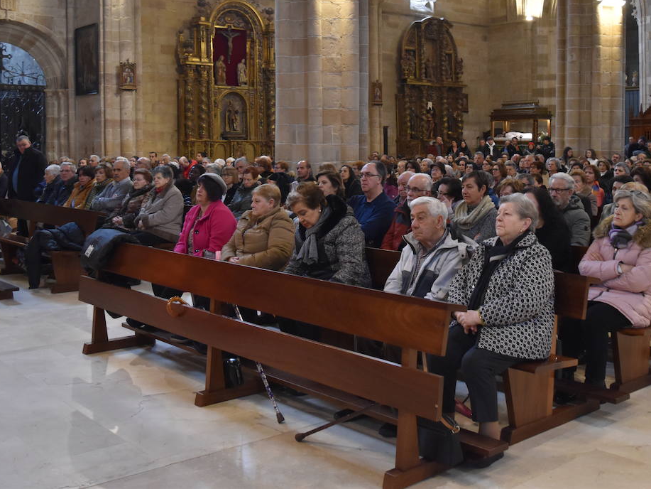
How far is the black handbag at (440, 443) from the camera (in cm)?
343.9
